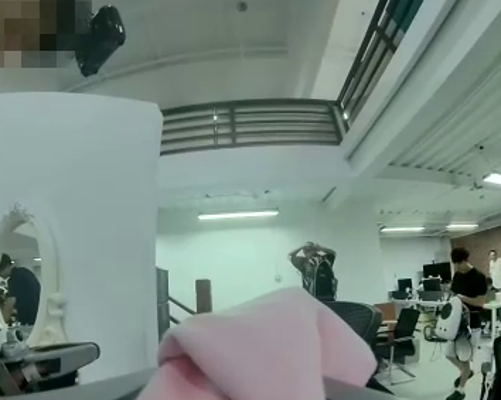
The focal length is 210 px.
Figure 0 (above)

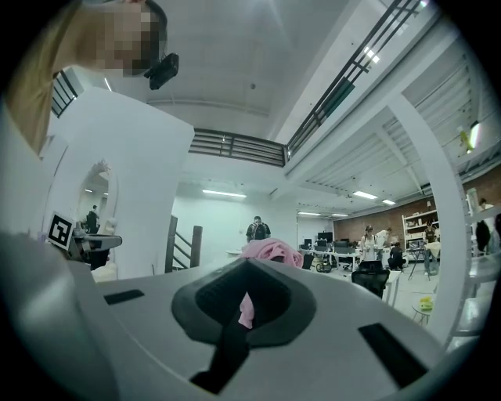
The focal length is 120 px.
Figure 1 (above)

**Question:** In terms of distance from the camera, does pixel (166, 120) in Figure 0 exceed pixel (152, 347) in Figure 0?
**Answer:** yep

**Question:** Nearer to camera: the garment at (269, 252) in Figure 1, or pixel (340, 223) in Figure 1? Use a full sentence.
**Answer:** Of the garment at (269, 252) in Figure 1 and pixel (340, 223) in Figure 1, the lower depth value goes to the garment at (269, 252) in Figure 1.

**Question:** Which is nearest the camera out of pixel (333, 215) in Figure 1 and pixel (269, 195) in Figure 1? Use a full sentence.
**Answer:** Of pixel (333, 215) in Figure 1 and pixel (269, 195) in Figure 1, the lower depth value goes to pixel (269, 195) in Figure 1.

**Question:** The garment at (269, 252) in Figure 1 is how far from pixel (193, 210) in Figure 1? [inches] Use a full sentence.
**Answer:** A straight line from pixel (193, 210) in Figure 1 to the garment at (269, 252) in Figure 1 would be 134.1in long.

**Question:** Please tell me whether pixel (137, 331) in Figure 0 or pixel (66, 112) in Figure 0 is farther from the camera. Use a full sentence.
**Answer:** Of pixel (137, 331) in Figure 0 and pixel (66, 112) in Figure 0, the camera is farther from pixel (66, 112) in Figure 0.

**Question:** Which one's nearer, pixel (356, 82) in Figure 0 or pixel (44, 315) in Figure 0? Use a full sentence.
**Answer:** Depth-wise, of pixel (356, 82) in Figure 0 and pixel (44, 315) in Figure 0, the nearer is pixel (44, 315) in Figure 0.

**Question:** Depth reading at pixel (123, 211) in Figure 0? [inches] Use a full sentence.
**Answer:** The depth at pixel (123, 211) in Figure 0 is 31.5in.

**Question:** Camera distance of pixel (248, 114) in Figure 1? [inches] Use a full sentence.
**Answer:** In camera coordinates, pixel (248, 114) in Figure 1 has a depth of 185.3in.

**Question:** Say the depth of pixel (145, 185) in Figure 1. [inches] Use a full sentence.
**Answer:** From the look of it, pixel (145, 185) in Figure 1 is 27.4in from the camera.

